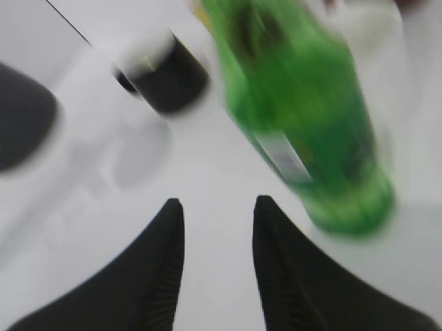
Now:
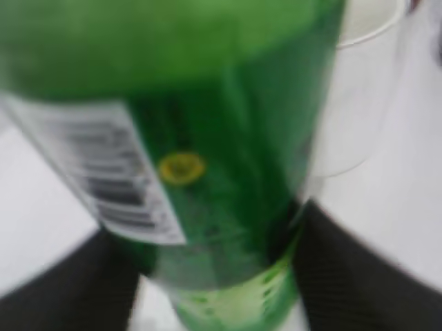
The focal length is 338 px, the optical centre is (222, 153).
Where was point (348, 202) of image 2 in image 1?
[376, 75]
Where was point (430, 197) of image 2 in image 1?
[431, 55]
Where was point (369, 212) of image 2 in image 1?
[391, 77]
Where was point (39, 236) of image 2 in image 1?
[188, 153]
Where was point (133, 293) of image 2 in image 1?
on the gripper
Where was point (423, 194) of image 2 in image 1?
[426, 55]
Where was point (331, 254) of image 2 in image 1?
on the gripper
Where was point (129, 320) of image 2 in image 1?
on the gripper
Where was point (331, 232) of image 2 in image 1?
on the gripper
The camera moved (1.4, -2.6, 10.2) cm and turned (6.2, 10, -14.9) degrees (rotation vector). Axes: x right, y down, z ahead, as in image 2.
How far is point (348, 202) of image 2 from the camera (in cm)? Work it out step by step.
In image 1: (376, 75)
Lens distortion: small
With the camera's turn undone = (376, 75) rotated by (-6.2, -10, 14.9) degrees = (317, 148)
Disparity in y = 148 - 202 = -54 px
Pixels from centre = 148 - 153 = -5 px
Depth = (focal length × move down - pixels from centre × move ahead) / disparity = (338 × (-2.6) - (-5) × 10.2) / (-54) = (-878.8 - (-51)) / (-54) = -827.8 / (-54) = 15.3 cm
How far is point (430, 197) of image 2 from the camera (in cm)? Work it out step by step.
In image 1: (431, 55)
Lens distortion: small
With the camera's turn undone = (431, 55) rotated by (-6.2, -10, 14.9) degrees = (366, 144)
Disparity in x = 366 - 430 = -64 px
Pixels from centre = 366 - 222 = 144 px
Depth = (focal length × move right - pixels from centre × move ahead) / disparity = (338 × 1.4 - 144 × 10.2) / (-64) = (473.2 - 1468.8) / (-64) = -995.6 / (-64) = 15.6 cm
